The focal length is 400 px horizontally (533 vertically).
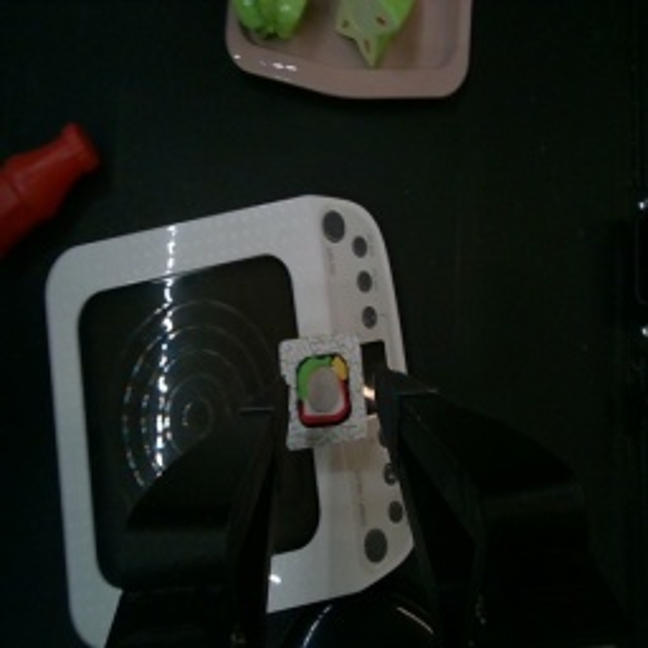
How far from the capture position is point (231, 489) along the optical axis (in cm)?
7.9

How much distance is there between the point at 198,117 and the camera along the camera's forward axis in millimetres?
248

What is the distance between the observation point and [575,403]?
234 millimetres

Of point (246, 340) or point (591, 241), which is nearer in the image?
point (246, 340)

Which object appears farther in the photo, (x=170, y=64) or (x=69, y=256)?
(x=170, y=64)

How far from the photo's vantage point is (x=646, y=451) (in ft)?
0.76

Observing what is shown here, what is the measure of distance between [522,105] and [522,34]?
1.44 inches

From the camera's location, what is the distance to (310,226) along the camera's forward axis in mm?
212

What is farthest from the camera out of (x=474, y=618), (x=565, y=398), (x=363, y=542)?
(x=565, y=398)

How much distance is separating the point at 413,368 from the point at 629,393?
0.13 m

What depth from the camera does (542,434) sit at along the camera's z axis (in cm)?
23.3

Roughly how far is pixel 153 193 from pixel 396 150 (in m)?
0.15

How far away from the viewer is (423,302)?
0.24 metres

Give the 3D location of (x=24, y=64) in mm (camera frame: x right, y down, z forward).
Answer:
(-188, -126, 251)

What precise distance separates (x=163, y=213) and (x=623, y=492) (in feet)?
1.00

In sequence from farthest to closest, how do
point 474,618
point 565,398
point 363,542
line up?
point 565,398 → point 363,542 → point 474,618

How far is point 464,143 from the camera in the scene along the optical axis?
24.7 centimetres

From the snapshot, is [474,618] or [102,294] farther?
[102,294]

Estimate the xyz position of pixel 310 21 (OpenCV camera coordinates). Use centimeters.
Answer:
(-0.5, -14.6, 24.9)

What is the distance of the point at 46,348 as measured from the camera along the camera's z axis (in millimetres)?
235

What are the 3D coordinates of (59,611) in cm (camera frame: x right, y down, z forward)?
(-14.7, 12.2, 22.3)

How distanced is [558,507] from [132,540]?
0.08 meters

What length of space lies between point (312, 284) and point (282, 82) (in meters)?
0.11
